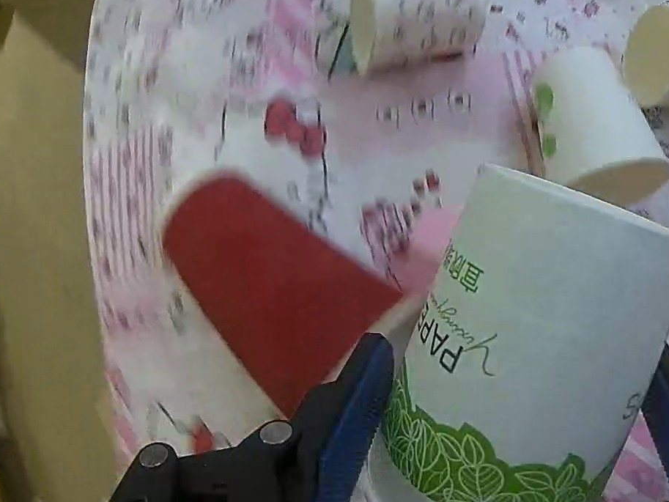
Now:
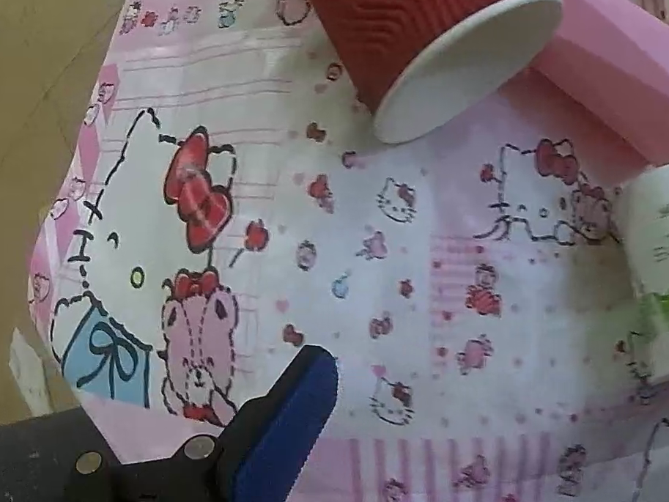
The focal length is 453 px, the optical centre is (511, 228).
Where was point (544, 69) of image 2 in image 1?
hidden
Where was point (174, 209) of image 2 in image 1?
hidden
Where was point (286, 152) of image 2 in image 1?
hidden
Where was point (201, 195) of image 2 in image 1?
hidden
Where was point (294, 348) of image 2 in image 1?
out of view
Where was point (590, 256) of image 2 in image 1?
hidden
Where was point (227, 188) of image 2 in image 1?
hidden
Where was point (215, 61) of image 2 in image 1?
[187, 363]
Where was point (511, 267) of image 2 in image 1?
hidden
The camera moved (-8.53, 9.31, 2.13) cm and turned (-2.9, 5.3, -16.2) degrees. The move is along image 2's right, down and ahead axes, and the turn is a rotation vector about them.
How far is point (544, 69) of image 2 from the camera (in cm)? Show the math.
In image 1: hidden, so can't triangulate
Depth ≈ 20.8 cm
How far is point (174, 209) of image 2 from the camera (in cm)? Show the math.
In image 1: hidden, so can't triangulate
Depth ≈ 16.0 cm
